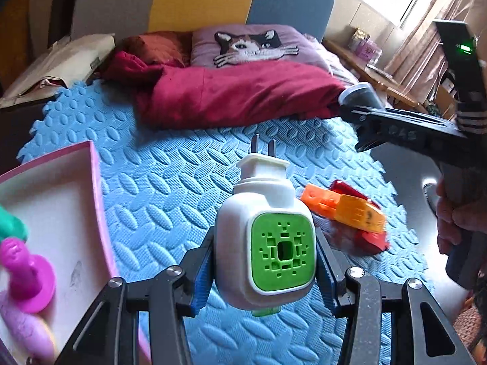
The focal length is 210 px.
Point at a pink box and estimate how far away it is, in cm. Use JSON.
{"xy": [94, 197], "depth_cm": 11.8}
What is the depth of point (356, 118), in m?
0.173
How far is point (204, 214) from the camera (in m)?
0.179
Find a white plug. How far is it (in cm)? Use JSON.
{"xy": [264, 238], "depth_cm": 8.3}
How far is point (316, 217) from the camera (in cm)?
21.8
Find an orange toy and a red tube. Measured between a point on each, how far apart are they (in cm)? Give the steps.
Orange toy: at (347, 208), depth ≈ 17.6 cm
Red tube: at (344, 186), depth ≈ 22.6 cm
Gap in the image plane ≈ 2.4 cm
Depth gap = 22.6 − 17.6 = 5.0 cm
Total distance = √(gap in the image plane² + depth gap²) = √(2.4² + 5.0²) = 5.5 cm
